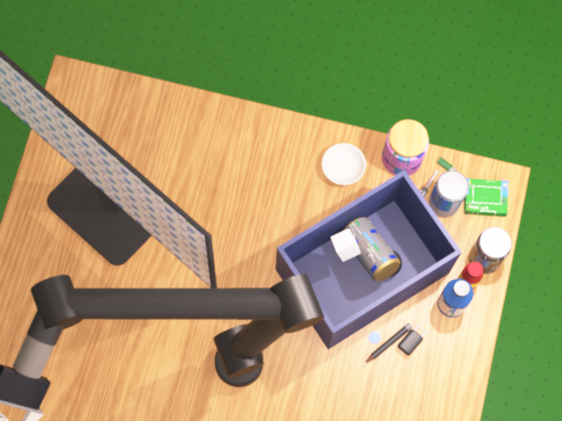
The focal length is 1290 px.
Operator: Find the distance between the spot at pixel (351, 189) and the camera.
Robot: 2.73 m
Operator: How far from the camera would you say the spot at pixel (319, 243) is?
Robot: 2.66 m
Operator: Find the distance between the jar at (490, 249) and the camera.
Robot: 2.56 m
